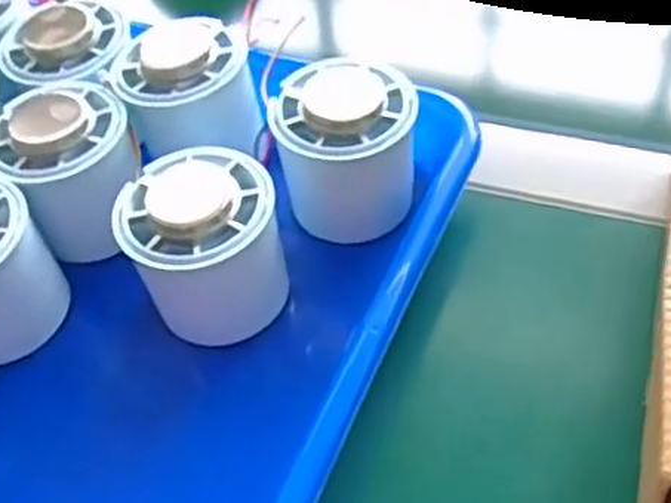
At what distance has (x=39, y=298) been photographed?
0.324 metres

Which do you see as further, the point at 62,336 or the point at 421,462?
the point at 62,336

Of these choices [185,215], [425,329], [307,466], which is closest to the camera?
[307,466]

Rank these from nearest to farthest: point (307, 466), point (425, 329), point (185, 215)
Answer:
1. point (307, 466)
2. point (185, 215)
3. point (425, 329)

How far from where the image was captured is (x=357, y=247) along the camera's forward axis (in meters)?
0.350

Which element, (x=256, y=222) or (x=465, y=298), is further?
(x=465, y=298)

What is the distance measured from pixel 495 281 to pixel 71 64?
0.645ft

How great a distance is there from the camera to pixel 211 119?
344 millimetres

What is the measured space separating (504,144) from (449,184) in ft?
1.500

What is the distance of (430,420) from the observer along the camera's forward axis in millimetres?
313

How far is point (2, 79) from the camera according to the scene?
0.357 m

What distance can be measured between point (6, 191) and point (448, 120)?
0.176 m

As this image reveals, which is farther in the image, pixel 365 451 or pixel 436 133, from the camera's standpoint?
pixel 436 133

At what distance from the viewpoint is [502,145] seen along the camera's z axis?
2.513ft

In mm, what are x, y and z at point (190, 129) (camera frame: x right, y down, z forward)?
(-58, -49, 344)

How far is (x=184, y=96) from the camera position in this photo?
13.19 inches

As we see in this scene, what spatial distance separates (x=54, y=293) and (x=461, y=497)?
0.563 ft

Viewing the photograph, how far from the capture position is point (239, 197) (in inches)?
11.62

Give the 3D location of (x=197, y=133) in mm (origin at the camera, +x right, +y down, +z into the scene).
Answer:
(-55, -47, 345)

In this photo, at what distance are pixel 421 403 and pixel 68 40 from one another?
0.675 ft

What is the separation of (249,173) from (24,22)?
0.476ft

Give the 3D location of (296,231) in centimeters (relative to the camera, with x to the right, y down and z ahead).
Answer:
(-1.6, -0.8, 35.2)

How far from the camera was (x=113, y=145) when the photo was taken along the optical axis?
327 millimetres
